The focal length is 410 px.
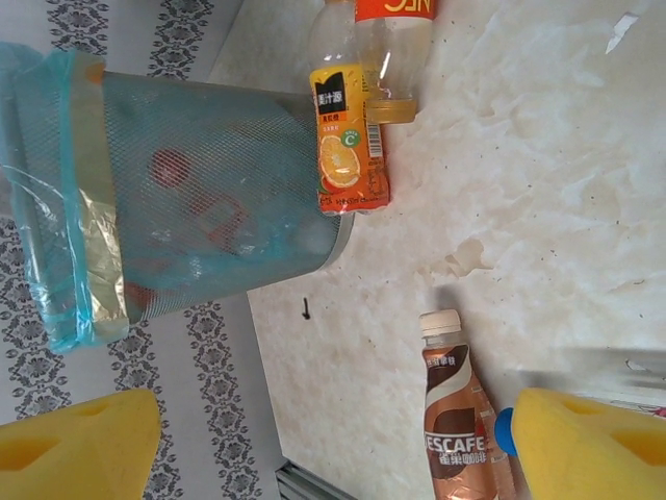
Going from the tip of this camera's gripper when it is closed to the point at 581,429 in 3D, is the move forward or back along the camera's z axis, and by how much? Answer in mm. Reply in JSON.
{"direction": "back", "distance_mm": 23}

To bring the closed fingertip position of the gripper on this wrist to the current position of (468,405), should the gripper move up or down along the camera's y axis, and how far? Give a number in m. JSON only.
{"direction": "down", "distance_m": 0.076}

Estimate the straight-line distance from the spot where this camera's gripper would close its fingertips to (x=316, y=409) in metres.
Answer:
0.532

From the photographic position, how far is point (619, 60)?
217 millimetres

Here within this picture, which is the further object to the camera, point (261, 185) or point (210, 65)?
point (210, 65)

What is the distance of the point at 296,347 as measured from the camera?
61.4 centimetres

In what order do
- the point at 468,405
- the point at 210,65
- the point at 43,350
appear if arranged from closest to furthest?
1. the point at 468,405
2. the point at 43,350
3. the point at 210,65

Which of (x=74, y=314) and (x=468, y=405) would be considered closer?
(x=74, y=314)

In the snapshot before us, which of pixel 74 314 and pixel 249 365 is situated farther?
pixel 249 365

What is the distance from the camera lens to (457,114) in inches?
12.14

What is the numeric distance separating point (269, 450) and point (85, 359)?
1.214 feet

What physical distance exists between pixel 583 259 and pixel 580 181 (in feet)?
0.156

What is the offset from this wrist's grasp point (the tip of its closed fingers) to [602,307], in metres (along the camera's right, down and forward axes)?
(0.161, -0.003, 0.150)

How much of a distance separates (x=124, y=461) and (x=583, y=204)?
0.858ft

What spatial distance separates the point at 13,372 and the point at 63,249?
0.498 metres

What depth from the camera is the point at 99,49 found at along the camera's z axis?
610 millimetres

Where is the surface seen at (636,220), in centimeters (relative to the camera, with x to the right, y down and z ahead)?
(16.6, -1.9, 22.2)

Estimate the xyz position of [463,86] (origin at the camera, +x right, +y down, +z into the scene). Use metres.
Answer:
(0.096, -0.123, 0.299)

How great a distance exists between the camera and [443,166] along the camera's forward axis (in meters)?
0.327

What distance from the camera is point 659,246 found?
21.5 centimetres

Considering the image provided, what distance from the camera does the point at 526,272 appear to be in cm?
28.2

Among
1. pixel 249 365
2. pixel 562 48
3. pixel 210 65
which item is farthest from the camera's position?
pixel 249 365

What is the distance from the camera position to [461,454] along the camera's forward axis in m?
0.290

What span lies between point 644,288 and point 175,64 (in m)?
0.721

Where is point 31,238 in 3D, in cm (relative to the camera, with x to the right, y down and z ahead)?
(-19.5, -1.1, 26.2)

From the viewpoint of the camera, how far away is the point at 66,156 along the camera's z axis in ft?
0.880

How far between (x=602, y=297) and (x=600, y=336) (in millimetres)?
25
